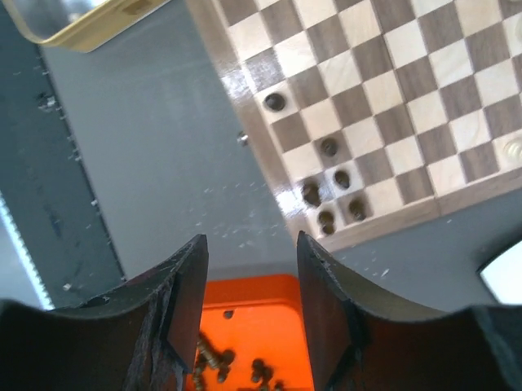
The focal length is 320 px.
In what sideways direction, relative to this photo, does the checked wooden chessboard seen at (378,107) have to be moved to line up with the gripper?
left
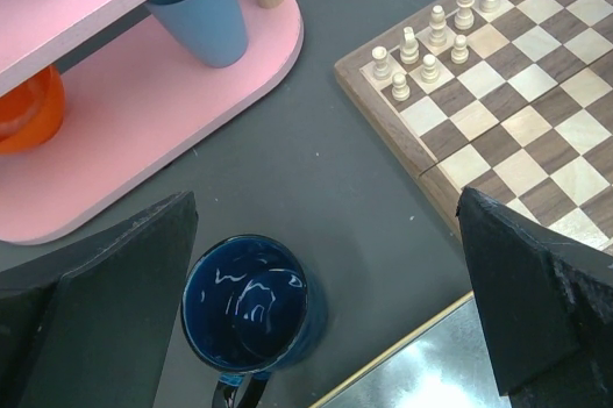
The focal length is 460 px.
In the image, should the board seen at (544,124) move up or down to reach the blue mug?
down
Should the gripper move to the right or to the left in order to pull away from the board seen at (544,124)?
left
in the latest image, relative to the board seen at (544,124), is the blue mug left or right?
left
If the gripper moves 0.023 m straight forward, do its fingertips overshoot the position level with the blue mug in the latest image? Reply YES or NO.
NO
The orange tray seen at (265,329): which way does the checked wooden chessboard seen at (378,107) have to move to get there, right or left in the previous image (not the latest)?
left
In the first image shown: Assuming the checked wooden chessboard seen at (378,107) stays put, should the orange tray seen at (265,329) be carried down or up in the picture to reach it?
up
